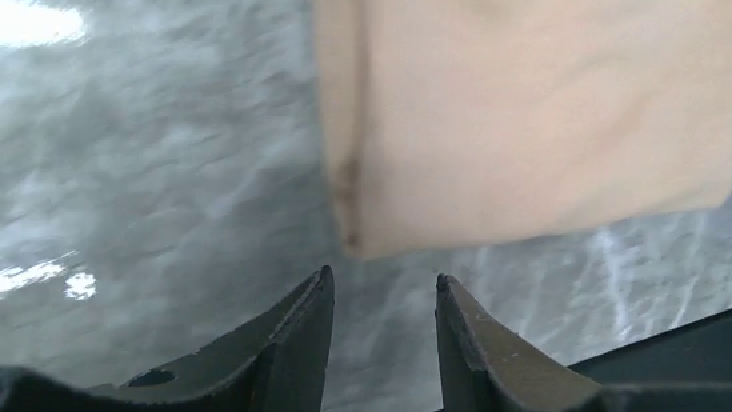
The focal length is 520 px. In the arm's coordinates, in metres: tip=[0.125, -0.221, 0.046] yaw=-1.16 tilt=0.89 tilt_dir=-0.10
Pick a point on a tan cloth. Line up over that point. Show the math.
Tan cloth: at (536, 60)
Where the gripper would land: (330, 258)
Error right in the picture ≈ 0.082 m
Error up in the picture ≈ 0.072 m
Picture right, in the arm's axes = (cos(yaw), sin(yaw)) = (cos(-1.16), sin(-1.16)) = (0.399, -0.917)
Picture up, in the arm's axes = (-sin(yaw), cos(yaw)) = (0.917, 0.399)
Move = error right · picture right + error up · picture up = 0.082 · (0.399, -0.917) + 0.072 · (0.917, 0.399) = (0.099, -0.046) m
New position = tip + move = (0.125, -0.221) + (0.099, -0.046) = (0.224, -0.267) m
Length of the move = √(0.099² + (-0.046)²) = 0.109 m
Lined up to begin with (within 0.02 m)? 0.109 ≥ 0.02, so no
